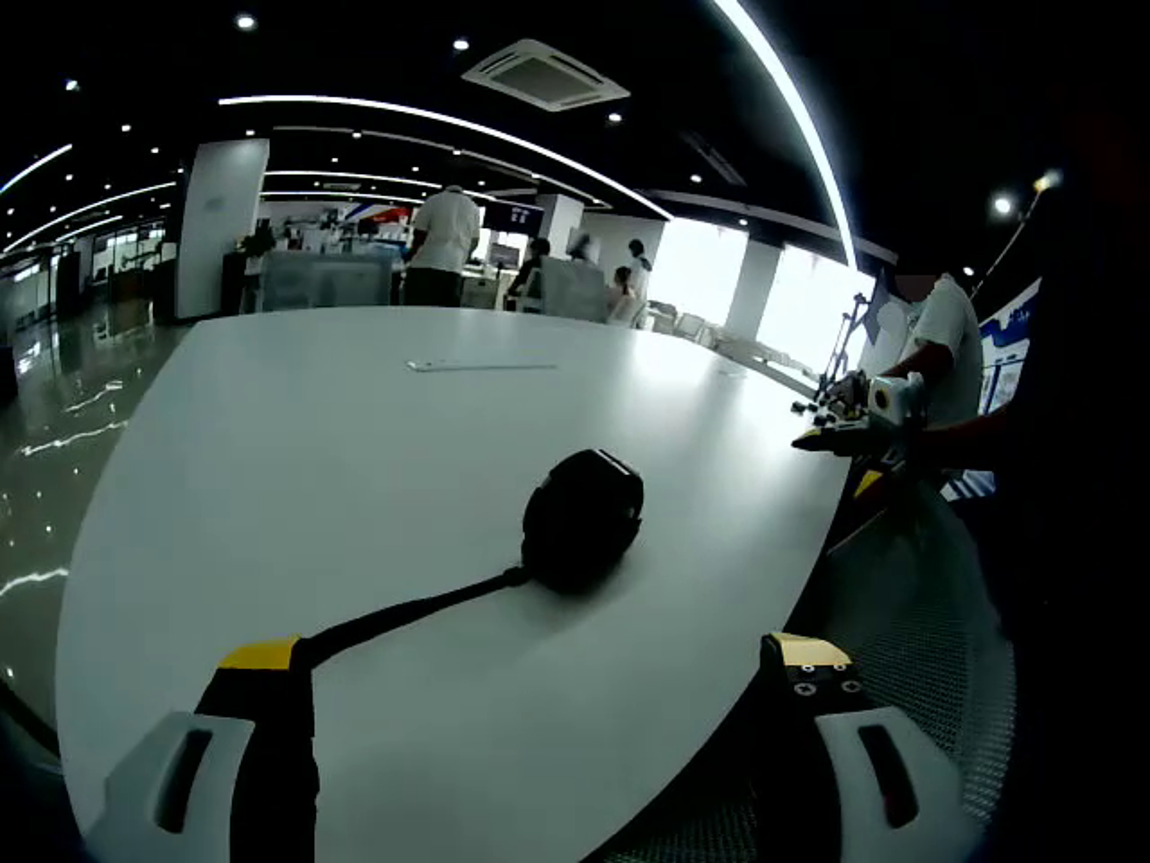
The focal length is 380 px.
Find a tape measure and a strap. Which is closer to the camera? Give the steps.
Tape measure: pixel (584, 518), depth ~ 23.6 cm
Strap: pixel (405, 617), depth ~ 20.1 cm
Compare the depths: 20.1 < 23.6
Closer: strap
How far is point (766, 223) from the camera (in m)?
4.496
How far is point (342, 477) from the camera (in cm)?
29.4
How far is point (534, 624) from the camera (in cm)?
22.0
